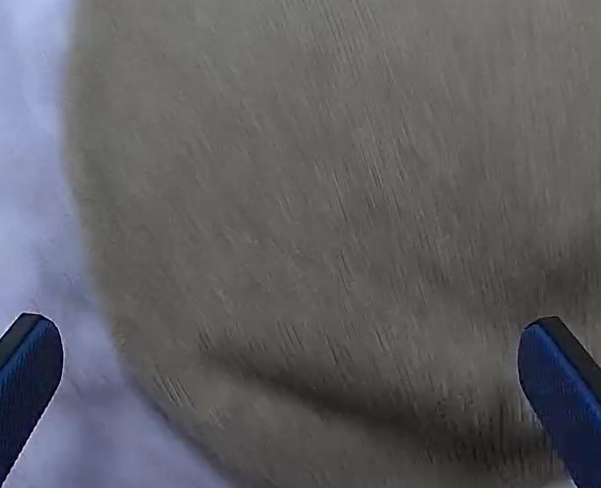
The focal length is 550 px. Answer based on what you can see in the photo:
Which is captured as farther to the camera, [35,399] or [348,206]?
[348,206]

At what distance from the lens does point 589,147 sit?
0.128m

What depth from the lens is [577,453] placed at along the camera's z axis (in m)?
0.082

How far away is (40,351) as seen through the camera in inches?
3.89

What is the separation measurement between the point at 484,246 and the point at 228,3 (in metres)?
0.101

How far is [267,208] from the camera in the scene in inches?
5.10

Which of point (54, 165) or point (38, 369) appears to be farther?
point (54, 165)

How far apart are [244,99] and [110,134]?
0.038m

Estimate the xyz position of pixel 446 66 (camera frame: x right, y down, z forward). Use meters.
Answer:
(0.039, -0.046, 0.137)

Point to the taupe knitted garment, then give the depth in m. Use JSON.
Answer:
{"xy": [460, 89], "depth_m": 0.134}

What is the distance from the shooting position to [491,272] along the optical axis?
123 mm

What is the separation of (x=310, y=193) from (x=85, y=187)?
0.062m

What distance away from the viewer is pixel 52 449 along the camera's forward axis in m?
0.129

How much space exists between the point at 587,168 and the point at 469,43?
0.155ft

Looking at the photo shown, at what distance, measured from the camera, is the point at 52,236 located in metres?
0.144

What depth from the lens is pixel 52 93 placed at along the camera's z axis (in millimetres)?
150

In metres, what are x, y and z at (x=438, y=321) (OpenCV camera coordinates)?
(0.031, 0.018, 0.121)

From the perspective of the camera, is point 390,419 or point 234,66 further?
point 234,66
